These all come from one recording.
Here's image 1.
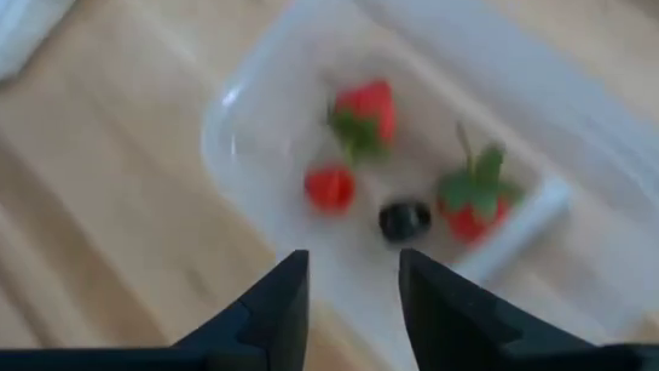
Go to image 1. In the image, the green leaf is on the right.
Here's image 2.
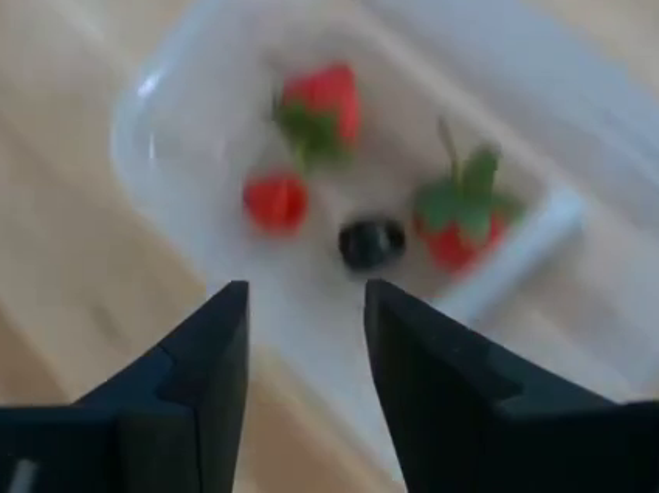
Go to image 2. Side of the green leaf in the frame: right.
